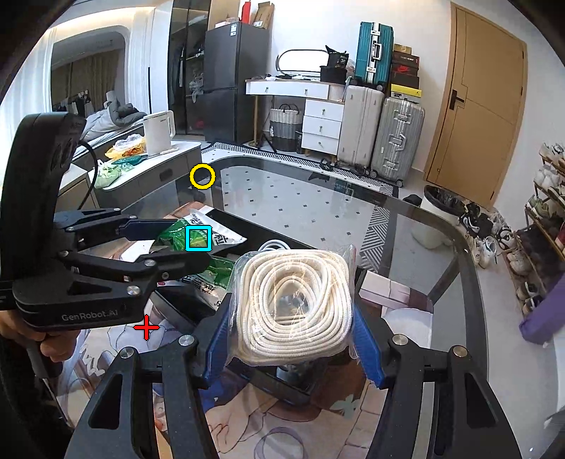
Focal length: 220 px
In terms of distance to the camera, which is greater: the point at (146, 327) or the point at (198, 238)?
The point at (146, 327) is farther.
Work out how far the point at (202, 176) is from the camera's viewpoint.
Roughly 20.0 inches from the viewpoint.
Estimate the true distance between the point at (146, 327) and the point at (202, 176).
About 16.8 inches, straight-line.
